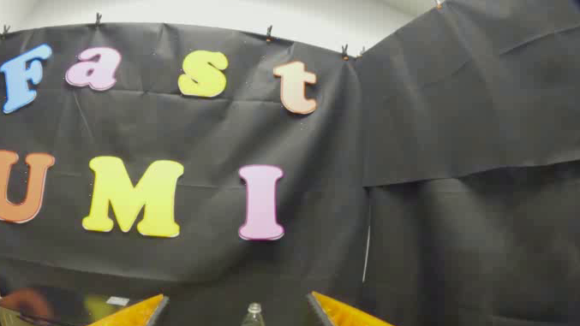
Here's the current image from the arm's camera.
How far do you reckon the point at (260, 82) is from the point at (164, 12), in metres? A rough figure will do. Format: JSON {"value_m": 0.68}
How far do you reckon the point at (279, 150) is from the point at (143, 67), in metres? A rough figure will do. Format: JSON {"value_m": 0.71}
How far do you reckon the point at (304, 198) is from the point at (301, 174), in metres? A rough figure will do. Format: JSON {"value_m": 0.11}
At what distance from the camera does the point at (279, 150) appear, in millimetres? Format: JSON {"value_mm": 1130}
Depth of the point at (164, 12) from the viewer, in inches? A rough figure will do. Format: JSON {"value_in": 44}
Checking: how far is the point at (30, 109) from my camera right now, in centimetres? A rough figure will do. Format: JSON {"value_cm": 70}
